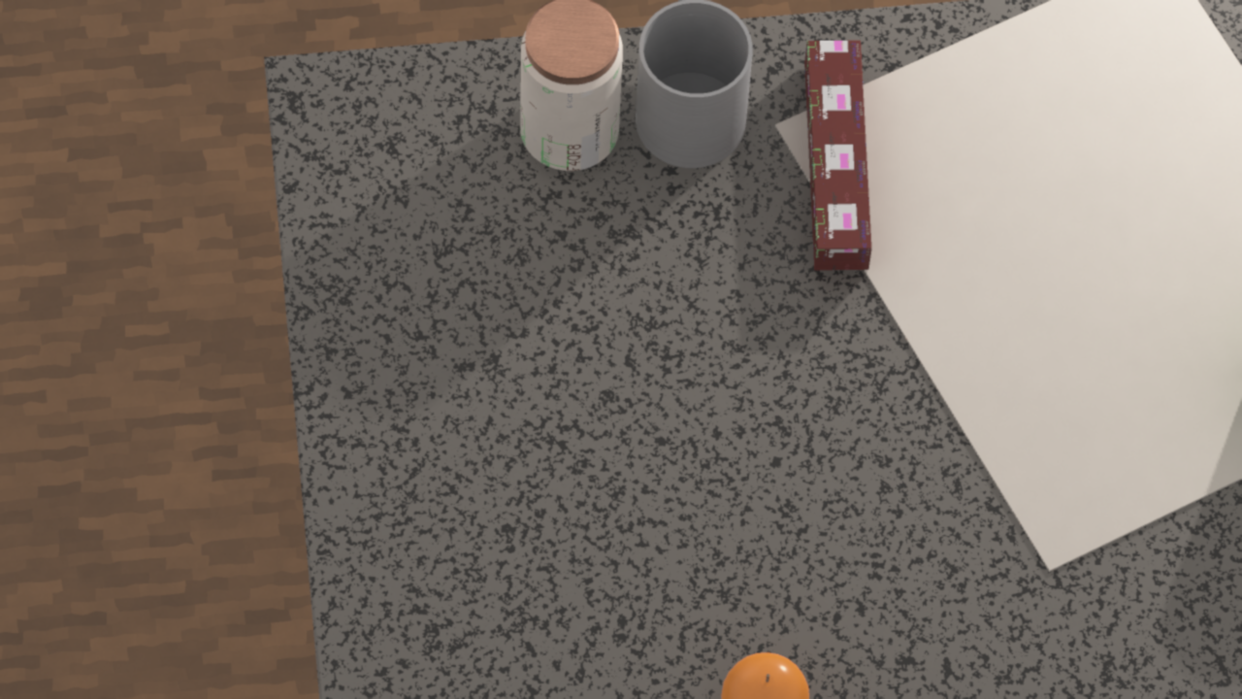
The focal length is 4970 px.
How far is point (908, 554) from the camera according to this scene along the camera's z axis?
12.254ft

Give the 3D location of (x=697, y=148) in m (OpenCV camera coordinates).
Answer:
(0.059, -0.156, 3.854)

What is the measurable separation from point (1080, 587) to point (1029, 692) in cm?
9.5

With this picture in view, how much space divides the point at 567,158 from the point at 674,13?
0.141 m

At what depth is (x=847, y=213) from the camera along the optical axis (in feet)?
12.544

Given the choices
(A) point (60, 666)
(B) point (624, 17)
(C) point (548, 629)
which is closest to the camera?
(C) point (548, 629)

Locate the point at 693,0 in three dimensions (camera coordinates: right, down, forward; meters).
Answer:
(0.056, -0.268, 3.822)

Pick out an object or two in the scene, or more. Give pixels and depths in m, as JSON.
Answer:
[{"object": "jar", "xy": [571, 84], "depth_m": 3.759}, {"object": "mug", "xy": [693, 83], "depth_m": 3.912}]

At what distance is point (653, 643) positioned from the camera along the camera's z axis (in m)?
3.697

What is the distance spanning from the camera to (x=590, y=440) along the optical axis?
12.377ft

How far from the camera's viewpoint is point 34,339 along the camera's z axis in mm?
4723

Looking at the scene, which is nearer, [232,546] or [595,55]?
[595,55]

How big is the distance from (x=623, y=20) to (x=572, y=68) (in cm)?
115.3

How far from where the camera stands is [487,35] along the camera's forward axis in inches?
192.40

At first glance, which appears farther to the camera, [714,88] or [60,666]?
[60,666]

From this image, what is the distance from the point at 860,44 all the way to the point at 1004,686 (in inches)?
21.22

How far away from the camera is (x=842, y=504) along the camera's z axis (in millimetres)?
3753

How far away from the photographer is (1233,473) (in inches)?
148.41
